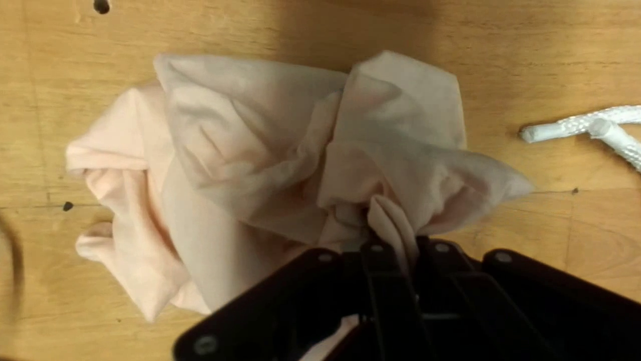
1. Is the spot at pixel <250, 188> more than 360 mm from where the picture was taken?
no
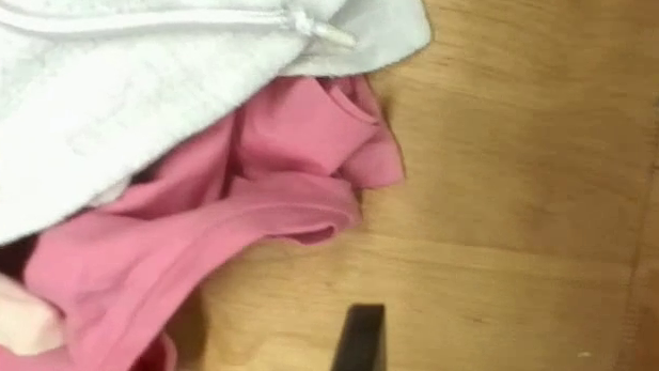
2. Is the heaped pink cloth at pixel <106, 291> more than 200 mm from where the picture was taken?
yes
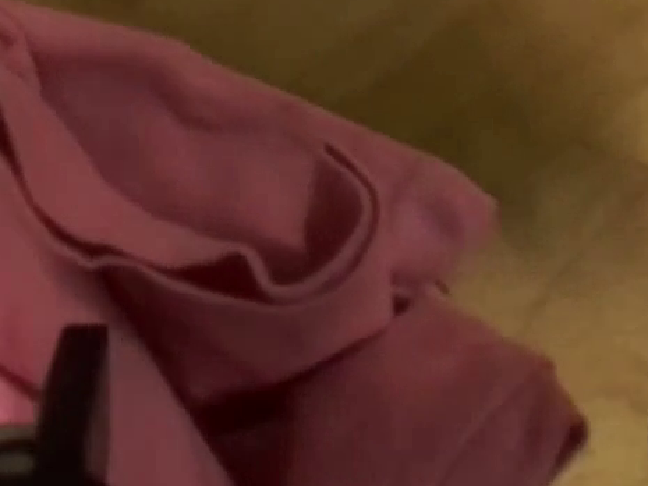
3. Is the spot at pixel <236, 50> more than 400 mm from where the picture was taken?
no
